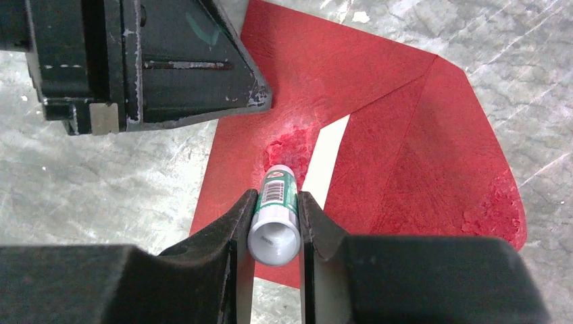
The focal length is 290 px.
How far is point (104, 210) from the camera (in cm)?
19.3
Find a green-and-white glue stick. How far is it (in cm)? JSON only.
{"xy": [277, 209], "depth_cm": 11.4}
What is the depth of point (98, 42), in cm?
8.9
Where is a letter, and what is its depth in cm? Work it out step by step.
Pixel: (326, 158)
Edges: (312, 155), (335, 161)
Size in pixels = sqrt((335 - 312)^2 + (161 - 155)^2) = 24 px
Actual size: about 1.4 cm
Distance = focal length * actual size / size in pixels = 290 * 1.4 / 24 = 16.9 cm
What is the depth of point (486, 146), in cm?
17.0
